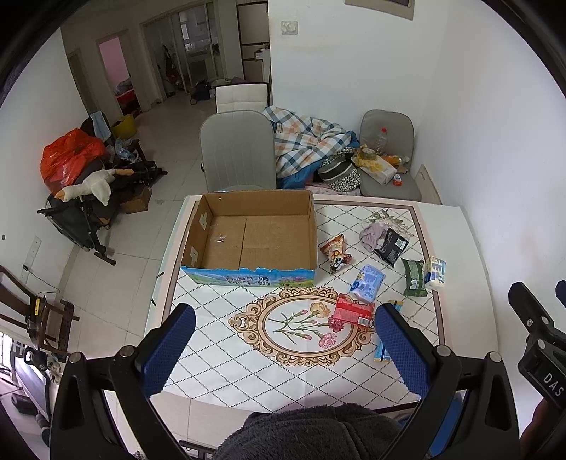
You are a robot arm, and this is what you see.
Distance between the grey chair located at (237,152) and the point at (205,154) please
Give it in inches. Tell me briefly. -> I get 6.9 in.
Distance between the lilac cloth located at (371,235) and the red pack located at (354,311) please
Give it in inches. Tell me briefly. -> I get 9.5 in.
Distance between the orange snack bag located at (334,251) and the light blue pack located at (366,283) please
Give it in inches. Tell me briefly. -> I get 4.9 in.
Distance between the point at (208,315) and the green pack located at (412,278) please
Give it in inches. Tell me briefly. -> I get 22.7 in.
Distance between the black pack located at (391,246) and the white-blue tissue pack located at (435,272) please
Give it in inches. Tell me briefly. -> I get 6.6 in.
Distance between the checked blanket located at (304,145) and the table located at (219,354) please
Give it in inches. Tell me briefly. -> I get 43.8 in.
Find the distance between the point at (267,211) and the point at (348,400). Give it in inches. Tell me briefly. -> It comes to 23.4 in.
